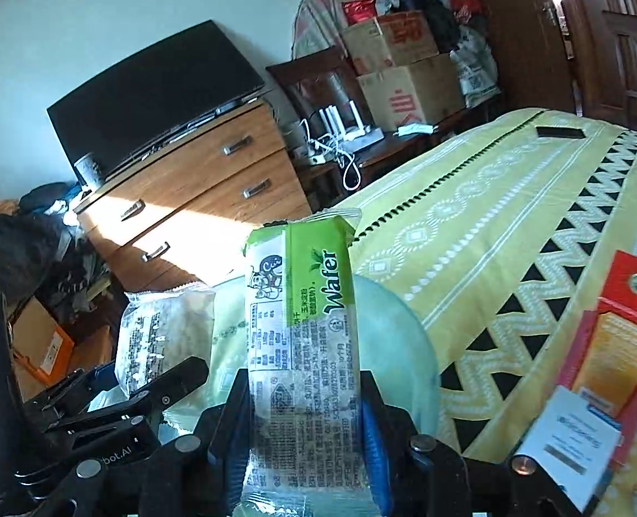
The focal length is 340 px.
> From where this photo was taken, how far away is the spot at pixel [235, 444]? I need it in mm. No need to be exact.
75 millimeters
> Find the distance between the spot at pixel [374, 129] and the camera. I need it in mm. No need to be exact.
1520 millimeters
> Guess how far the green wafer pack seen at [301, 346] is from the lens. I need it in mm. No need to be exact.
102 millimeters
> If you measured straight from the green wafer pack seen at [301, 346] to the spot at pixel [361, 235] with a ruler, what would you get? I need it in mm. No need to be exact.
544 millimeters
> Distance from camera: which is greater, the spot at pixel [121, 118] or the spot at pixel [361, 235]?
the spot at pixel [121, 118]
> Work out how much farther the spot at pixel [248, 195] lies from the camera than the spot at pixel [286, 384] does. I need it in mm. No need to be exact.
1102 millimeters
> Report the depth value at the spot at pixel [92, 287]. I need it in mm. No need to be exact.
1023 millimeters
